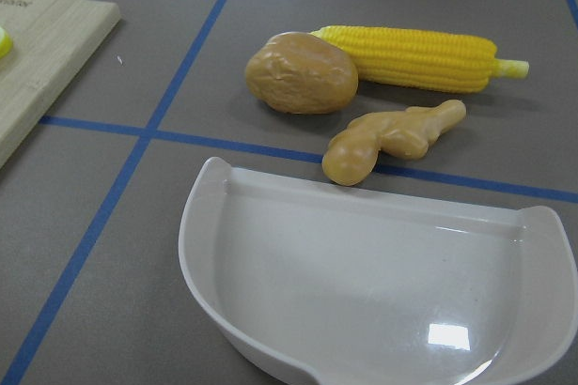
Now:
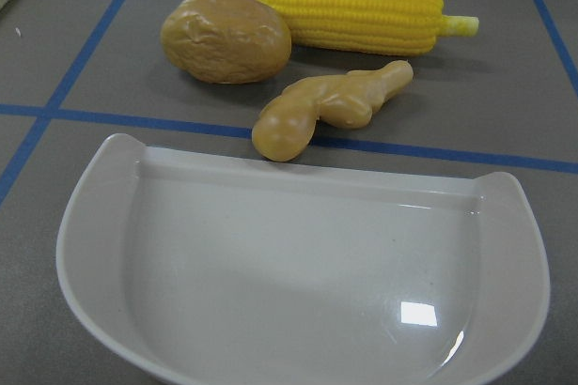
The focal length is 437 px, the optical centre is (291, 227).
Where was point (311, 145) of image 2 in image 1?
[373, 172]
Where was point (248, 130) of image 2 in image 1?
[317, 156]
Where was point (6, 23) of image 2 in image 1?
[109, 51]
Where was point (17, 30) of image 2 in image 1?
[119, 58]
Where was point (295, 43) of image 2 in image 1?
[360, 79]
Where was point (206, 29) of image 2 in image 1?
[286, 69]
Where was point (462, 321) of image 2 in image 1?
[502, 334]
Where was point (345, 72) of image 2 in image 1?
[405, 108]
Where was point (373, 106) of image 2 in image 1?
[429, 140]
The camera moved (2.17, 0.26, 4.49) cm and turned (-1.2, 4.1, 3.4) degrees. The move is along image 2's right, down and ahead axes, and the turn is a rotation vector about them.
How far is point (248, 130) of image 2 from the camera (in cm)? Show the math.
Same point in image 1: (317, 156)
Lens distortion: small
With the camera's turn undone = (317, 156) rotated by (1.2, -4.1, -3.4) degrees = (281, 146)
Shift in x = 281 − 248 = 33 px
Pixels from centre = 281 − 291 = -10 px
Depth = (focal length × move right − pixels from centre × move ahead) / shift = (437 × 2.17 − (-10) × 4.49) / 33 = (948.29 − (-44.9)) / 33 = 993.19 / 33 = 30.1 cm
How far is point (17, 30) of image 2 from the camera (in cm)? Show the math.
Same point in image 1: (119, 58)
Lens distortion: small
With the camera's turn undone = (119, 58) rotated by (1.2, -4.1, -3.4) degrees = (70, 54)
Shift in x = 70 − 17 = 53 px
Pixels from centre = 70 − 291 = -221 px
Depth = (focal length × move right − pixels from centre × move ahead) / shift = (437 × 2.17 − (-221) × 4.49) / 53 = (948.29 − (-992.29)) / 53 = 1940.58 / 53 = 36.6 cm
